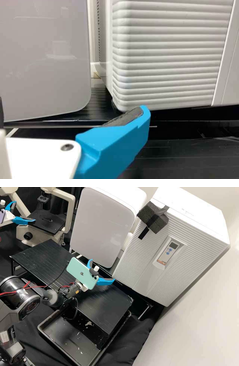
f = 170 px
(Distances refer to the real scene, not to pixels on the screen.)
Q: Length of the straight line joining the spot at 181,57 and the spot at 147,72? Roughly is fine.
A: Roughly 0.04 m
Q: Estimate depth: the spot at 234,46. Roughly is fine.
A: Roughly 0.19 m
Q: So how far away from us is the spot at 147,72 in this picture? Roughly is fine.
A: Roughly 0.20 m
